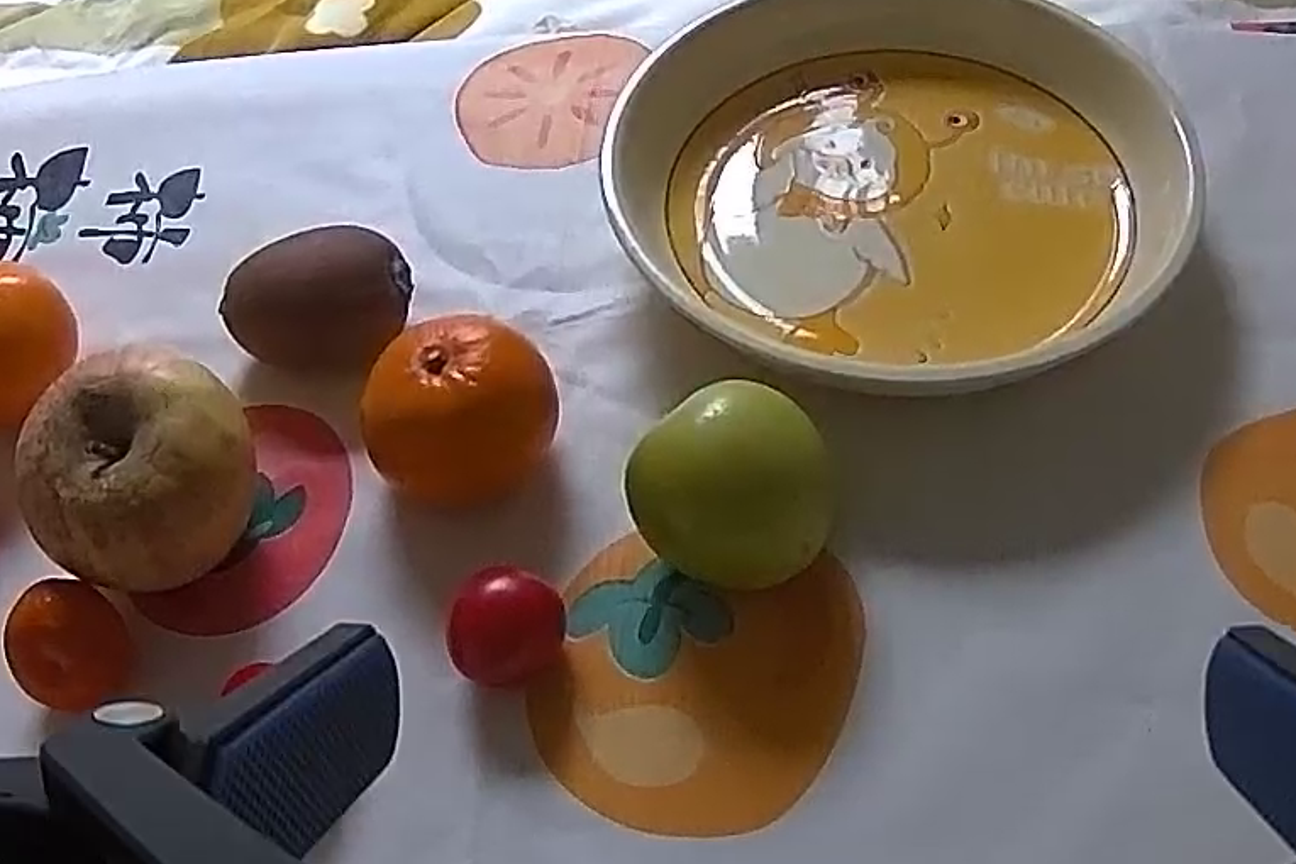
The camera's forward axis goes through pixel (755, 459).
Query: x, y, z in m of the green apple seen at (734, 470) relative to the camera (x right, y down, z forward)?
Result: (-0.014, 0.034, 0.327)
